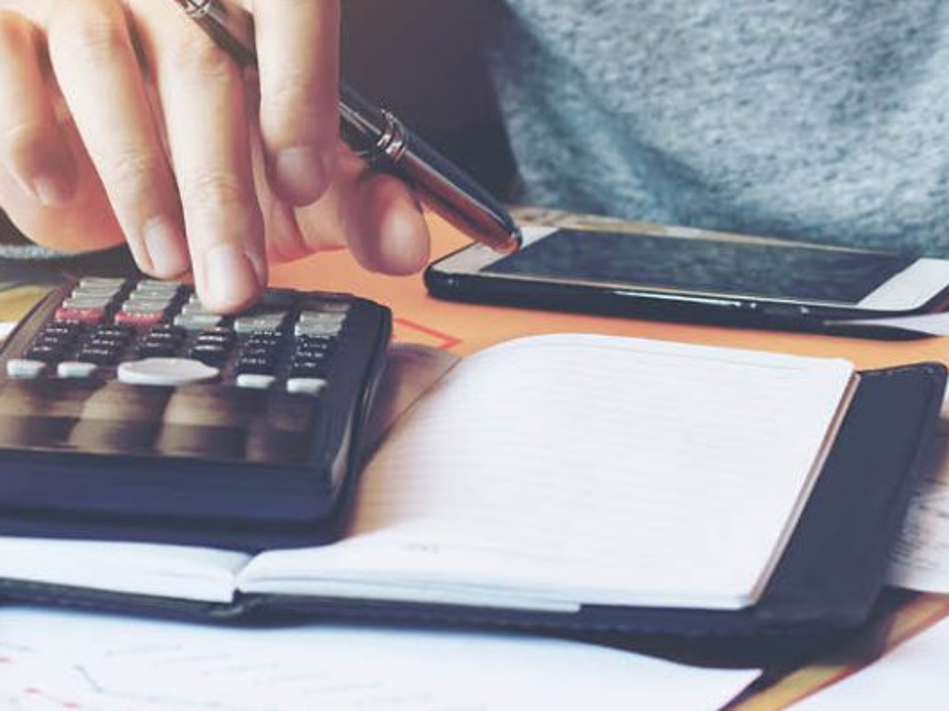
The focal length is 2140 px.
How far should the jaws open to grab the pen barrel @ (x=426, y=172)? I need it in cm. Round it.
~1 cm
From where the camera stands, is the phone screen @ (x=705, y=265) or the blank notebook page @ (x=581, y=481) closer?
The blank notebook page
